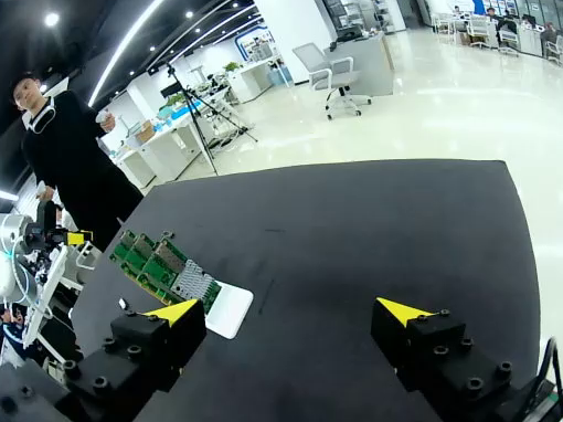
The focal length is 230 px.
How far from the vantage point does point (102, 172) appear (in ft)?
2.810

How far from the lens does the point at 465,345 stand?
5.4 cm

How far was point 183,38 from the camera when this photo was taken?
12.578ft

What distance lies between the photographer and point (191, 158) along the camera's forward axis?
3.302 m

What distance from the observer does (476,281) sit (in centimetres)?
19.4

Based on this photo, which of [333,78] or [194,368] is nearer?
[194,368]

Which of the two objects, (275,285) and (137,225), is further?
(137,225)

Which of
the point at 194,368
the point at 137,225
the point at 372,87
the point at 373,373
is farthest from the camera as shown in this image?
the point at 372,87

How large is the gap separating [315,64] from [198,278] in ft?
8.971

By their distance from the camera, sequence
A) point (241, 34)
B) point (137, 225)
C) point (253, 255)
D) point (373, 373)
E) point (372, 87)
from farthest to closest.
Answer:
1. point (241, 34)
2. point (372, 87)
3. point (137, 225)
4. point (253, 255)
5. point (373, 373)

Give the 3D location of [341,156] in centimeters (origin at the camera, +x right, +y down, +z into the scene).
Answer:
(50.5, -46.9, 190.5)

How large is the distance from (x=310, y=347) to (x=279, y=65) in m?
5.241

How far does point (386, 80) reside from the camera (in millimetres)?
2272

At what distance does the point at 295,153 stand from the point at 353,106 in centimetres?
89.0

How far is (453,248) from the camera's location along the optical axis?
0.237 metres

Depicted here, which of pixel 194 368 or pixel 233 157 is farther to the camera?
pixel 233 157

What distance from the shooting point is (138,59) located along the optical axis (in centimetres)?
351.6

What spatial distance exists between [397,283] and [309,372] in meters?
0.150

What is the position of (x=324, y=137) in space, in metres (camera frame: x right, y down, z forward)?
(0.422, -0.750, 2.267)

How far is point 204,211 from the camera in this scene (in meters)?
0.568

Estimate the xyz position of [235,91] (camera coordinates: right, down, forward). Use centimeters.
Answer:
(-99.6, -253.9, 442.8)

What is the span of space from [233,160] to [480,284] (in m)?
2.835

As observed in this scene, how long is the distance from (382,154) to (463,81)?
2066 millimetres
